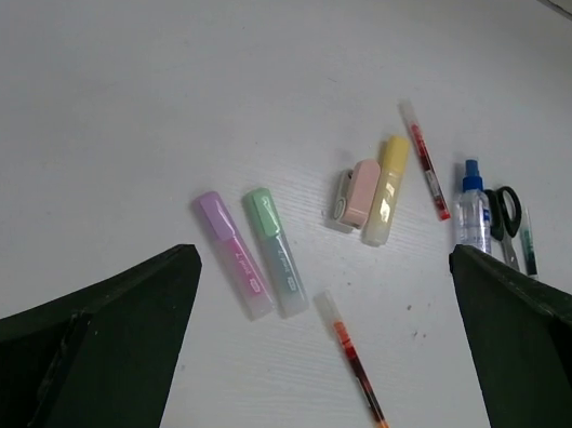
Input: Relative to the blue-capped bottle seen at column 471, row 211, is a leftward gripper move in the camera view a move away from or toward it?
A: away from B: toward
Output: A
Input: Taking the gripper as zero, is the scissors's sideways error toward the camera's left or right?
A: right B: left
Output: A
Input: Swinging the camera to the right, is the blue-capped bottle seen at column 471, row 211 lost from view later or earlier than the middle of the current shot?
A: earlier B: later
Output: B
